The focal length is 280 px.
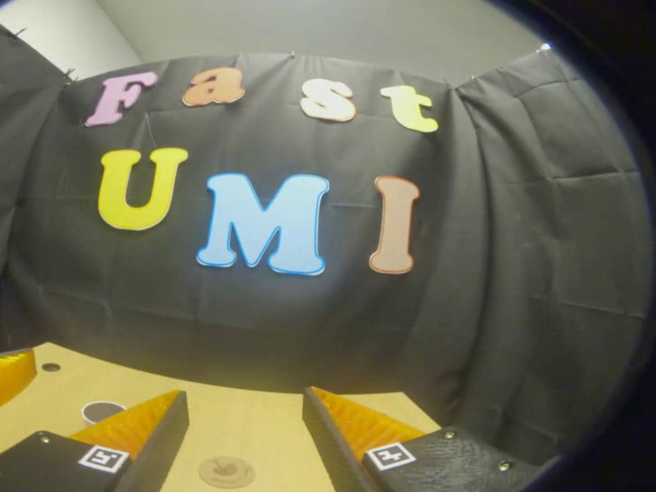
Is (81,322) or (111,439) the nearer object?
(111,439)

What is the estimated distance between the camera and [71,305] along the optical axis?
58.4 cm

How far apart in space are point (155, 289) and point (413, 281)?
77.3 cm

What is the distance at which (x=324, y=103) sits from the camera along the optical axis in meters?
0.886

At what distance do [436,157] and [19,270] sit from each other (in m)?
1.645

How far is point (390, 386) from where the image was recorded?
0.745 metres

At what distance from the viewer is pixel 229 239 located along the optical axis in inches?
28.79

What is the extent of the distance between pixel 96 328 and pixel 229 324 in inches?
18.39

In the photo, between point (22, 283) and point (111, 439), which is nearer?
point (111, 439)

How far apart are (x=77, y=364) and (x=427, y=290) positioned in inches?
41.57

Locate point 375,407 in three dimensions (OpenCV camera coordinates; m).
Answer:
(0.153, 0.448, 0.577)

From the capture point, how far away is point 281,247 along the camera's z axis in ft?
2.418

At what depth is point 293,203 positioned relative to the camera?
765 mm

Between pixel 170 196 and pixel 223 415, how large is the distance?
2.339 ft

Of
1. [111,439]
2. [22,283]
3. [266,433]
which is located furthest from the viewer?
[22,283]

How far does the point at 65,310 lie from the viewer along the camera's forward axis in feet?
1.876

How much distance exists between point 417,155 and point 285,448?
1.005 meters

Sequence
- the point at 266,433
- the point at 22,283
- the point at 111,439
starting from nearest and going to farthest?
the point at 111,439
the point at 266,433
the point at 22,283

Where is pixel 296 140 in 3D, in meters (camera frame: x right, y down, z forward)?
(-0.081, -0.385, 0.822)

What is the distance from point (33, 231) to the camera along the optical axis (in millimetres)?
560

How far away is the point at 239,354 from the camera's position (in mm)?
683

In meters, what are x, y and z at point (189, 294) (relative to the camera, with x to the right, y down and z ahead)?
(-0.389, 0.154, 0.690)

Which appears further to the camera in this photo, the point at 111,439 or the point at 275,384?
the point at 275,384
